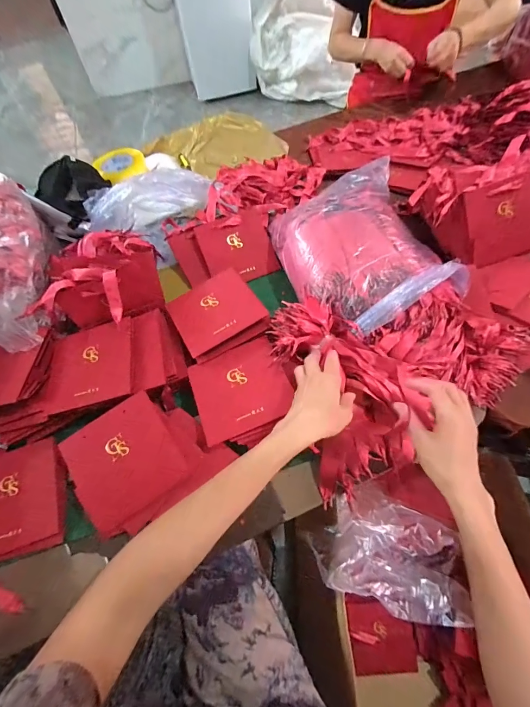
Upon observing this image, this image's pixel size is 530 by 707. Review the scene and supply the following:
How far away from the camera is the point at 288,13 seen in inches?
69.08

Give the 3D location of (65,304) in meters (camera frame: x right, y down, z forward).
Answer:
(-0.323, -0.080, 0.534)

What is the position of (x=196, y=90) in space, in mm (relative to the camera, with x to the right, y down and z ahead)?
(-393, -1513, 1898)

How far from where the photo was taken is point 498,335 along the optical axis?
507 mm

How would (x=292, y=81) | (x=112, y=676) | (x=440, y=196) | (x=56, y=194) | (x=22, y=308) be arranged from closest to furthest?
1. (x=112, y=676)
2. (x=22, y=308)
3. (x=440, y=196)
4. (x=56, y=194)
5. (x=292, y=81)

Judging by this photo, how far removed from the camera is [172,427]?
1.542 feet

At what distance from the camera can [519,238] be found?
60.8 centimetres

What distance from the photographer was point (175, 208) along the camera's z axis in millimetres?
730

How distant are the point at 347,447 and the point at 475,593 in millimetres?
194

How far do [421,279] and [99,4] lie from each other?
2174 millimetres

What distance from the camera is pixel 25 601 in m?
0.431

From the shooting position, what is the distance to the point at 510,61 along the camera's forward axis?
0.948 m

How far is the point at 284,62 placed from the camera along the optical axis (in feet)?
5.727

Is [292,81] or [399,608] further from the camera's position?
[292,81]

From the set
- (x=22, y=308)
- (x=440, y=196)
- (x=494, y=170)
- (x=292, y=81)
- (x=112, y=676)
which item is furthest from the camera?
(x=292, y=81)

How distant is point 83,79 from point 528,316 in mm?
2769

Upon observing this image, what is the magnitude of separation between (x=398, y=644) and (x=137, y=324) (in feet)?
2.866

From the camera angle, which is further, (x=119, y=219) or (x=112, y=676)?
(x=119, y=219)

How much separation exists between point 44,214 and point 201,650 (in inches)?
32.86

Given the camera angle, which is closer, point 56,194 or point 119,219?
point 119,219

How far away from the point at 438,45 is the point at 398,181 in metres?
0.385

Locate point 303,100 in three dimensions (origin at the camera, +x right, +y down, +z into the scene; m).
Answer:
(0.213, -1.387, 1.803)

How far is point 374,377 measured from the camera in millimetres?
459
